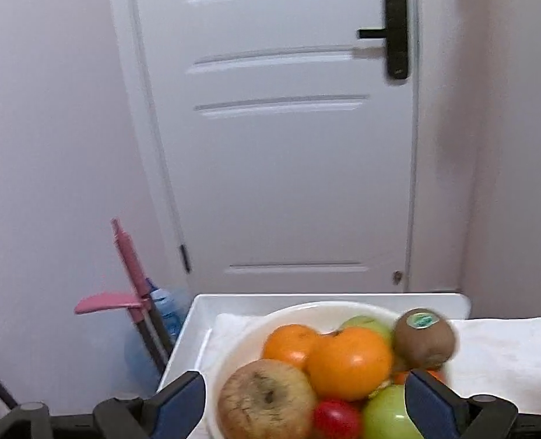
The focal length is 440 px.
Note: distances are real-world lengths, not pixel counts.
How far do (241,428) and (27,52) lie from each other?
861 millimetres

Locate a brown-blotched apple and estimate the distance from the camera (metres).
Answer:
(266,413), 0.269 metres

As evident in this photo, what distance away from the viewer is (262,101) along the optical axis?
3.967ft

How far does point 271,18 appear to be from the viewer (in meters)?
1.093

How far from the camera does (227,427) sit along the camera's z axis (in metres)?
0.271

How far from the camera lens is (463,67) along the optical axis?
1.064 metres

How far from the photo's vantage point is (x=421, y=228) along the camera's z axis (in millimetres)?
1330

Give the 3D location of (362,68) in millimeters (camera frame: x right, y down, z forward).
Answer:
(243, -418, 1122)

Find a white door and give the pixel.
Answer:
(288, 81)

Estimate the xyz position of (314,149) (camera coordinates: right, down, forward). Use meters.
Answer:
(0.126, -0.206, 1.257)

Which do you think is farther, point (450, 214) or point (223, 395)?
point (450, 214)

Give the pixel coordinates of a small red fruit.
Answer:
(337,419)

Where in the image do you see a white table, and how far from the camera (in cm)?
(311, 300), 41.3 cm

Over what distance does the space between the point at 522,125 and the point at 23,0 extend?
3.633ft

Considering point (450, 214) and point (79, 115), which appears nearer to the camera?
point (79, 115)

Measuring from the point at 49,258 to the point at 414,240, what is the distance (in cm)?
107.1

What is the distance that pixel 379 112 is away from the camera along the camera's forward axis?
117.4cm

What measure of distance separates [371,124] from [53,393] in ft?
3.492

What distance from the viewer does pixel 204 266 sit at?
4.993 ft

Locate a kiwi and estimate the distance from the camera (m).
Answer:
(425, 337), 0.303 m

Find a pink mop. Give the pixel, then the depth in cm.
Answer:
(129, 257), 53.7 cm

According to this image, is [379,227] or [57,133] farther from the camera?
[379,227]

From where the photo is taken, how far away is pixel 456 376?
1.129 feet
